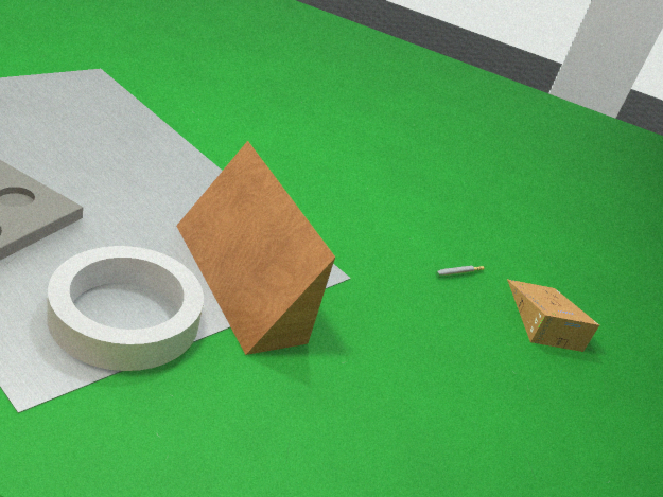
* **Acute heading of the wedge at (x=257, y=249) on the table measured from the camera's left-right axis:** 62 deg
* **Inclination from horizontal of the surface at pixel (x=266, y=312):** 58 deg
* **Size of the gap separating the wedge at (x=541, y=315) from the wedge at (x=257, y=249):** 19.7 cm
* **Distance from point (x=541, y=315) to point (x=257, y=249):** 24.0 cm
